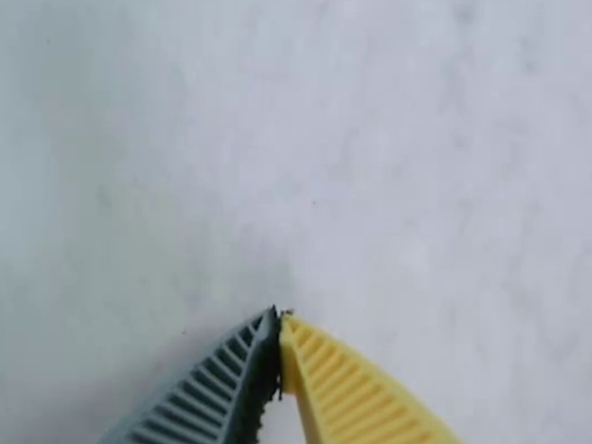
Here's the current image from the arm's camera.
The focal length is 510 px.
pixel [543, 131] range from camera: 16 cm
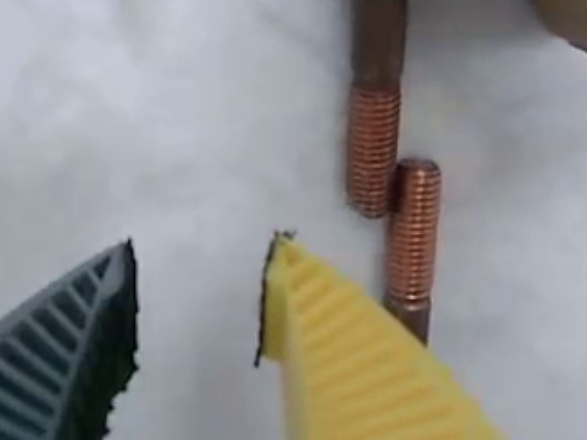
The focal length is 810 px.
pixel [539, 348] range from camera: 20 cm
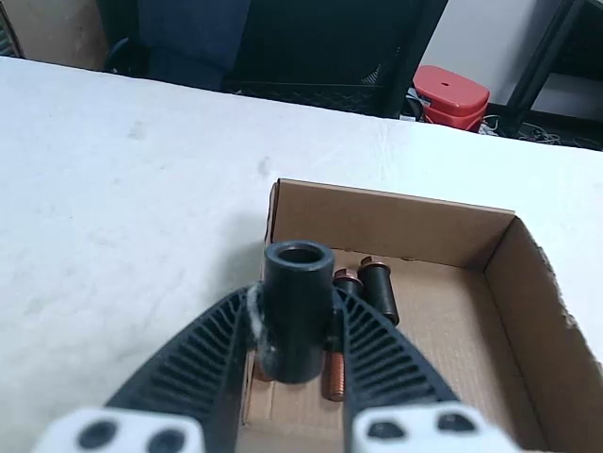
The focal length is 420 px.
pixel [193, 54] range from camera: 46 cm
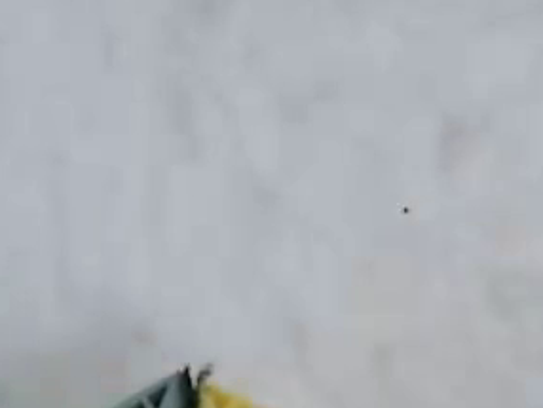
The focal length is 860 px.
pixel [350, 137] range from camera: 16 cm
